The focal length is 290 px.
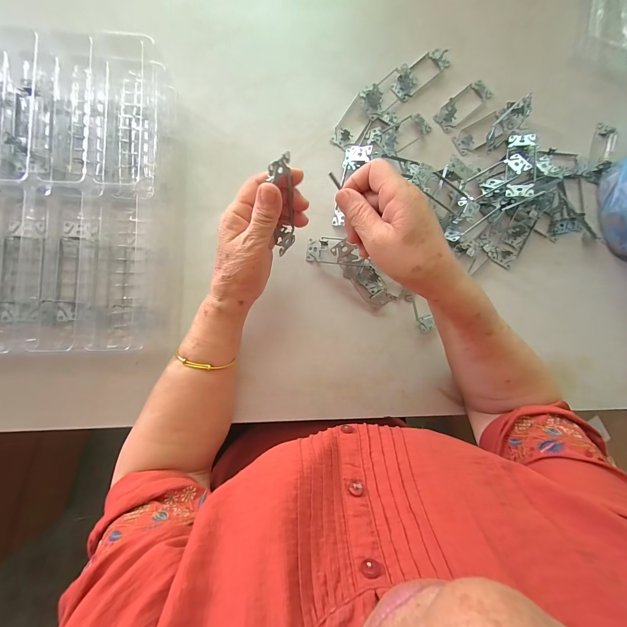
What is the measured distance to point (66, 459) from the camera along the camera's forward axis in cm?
85.7

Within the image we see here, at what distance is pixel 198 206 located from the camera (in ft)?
1.283

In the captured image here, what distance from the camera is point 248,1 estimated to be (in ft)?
1.348

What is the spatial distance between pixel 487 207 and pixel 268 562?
1.599 feet

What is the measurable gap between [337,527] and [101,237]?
36.1 centimetres

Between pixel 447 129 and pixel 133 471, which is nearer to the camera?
pixel 133 471

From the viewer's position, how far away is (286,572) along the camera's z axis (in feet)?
0.604

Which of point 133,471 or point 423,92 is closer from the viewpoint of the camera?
point 133,471

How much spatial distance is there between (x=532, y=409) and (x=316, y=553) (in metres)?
0.252

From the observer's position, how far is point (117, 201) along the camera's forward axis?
31.7 cm

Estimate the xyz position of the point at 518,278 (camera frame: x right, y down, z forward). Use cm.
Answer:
(30.7, -5.2, 43.1)

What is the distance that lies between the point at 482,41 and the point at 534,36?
0.287 ft

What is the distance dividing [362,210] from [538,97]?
1.574 feet

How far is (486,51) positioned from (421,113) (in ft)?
0.592

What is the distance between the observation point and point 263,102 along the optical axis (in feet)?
1.350

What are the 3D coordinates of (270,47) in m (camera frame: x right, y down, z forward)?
(-0.061, -0.384, 0.414)

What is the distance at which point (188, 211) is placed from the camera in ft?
1.265

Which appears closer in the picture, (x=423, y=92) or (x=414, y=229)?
(x=414, y=229)

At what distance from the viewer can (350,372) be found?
38.7 centimetres

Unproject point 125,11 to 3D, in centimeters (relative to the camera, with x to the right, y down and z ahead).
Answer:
(-24.7, -39.8, 37.8)

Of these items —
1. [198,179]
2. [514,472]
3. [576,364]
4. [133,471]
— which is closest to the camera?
[514,472]

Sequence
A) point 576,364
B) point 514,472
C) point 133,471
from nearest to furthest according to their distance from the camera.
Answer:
point 514,472 < point 133,471 < point 576,364

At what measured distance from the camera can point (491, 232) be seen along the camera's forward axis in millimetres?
419
